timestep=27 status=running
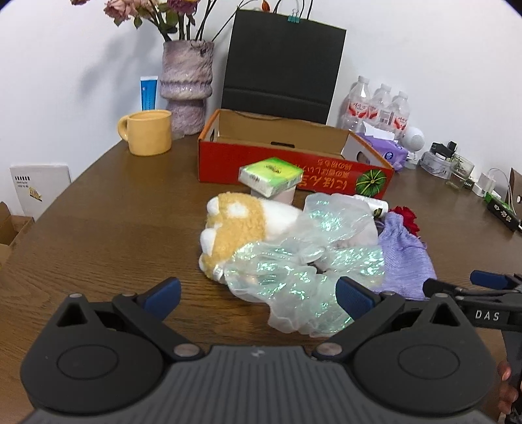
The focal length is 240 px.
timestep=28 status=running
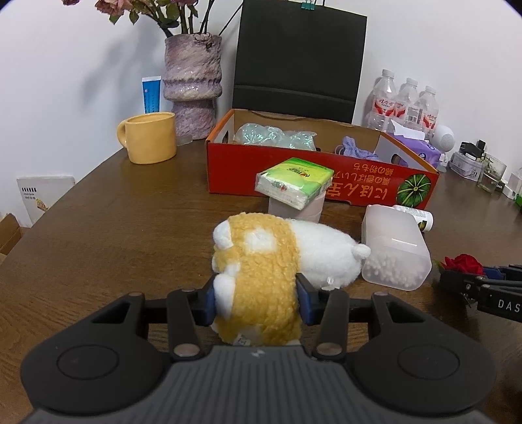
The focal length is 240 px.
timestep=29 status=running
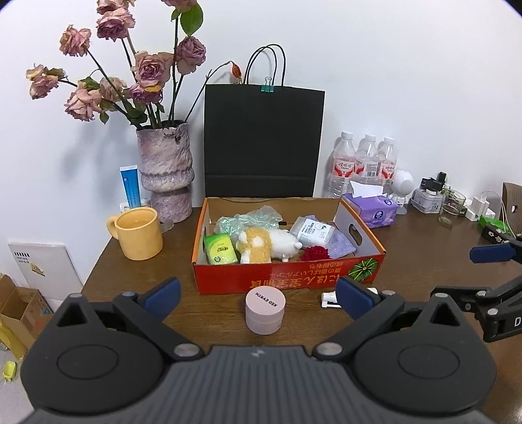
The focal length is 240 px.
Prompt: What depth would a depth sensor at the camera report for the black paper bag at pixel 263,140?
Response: 50.3 cm

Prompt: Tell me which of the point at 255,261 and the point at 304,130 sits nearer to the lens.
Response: the point at 255,261

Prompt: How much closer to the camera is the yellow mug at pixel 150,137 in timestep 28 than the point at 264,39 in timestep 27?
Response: 6.6 cm

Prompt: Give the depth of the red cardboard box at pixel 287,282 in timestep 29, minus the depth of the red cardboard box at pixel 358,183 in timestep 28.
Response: 9.6 cm

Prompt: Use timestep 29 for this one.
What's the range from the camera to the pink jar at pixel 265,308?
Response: 31.3 cm

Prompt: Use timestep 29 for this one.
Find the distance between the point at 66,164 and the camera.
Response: 57.1 cm

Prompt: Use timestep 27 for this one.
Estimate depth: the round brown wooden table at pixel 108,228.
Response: 26.3 cm

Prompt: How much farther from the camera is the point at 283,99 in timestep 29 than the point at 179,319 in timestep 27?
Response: 27.6 cm

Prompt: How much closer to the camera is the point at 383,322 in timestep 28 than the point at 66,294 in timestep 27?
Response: 10.6 cm

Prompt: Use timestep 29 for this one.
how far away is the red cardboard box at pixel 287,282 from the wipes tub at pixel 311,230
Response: 14.2 cm

